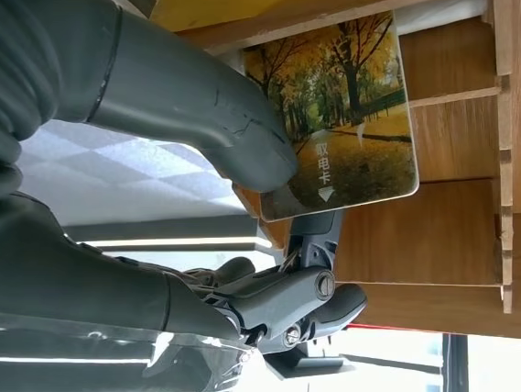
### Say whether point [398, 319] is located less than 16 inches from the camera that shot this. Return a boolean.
true

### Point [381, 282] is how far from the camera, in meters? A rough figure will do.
approximately 0.19 meters

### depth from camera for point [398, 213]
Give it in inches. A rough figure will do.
approximately 8 inches

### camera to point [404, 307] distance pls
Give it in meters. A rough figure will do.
approximately 0.21 meters

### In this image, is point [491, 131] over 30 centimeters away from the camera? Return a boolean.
false

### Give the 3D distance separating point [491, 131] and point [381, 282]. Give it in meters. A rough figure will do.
approximately 0.09 meters

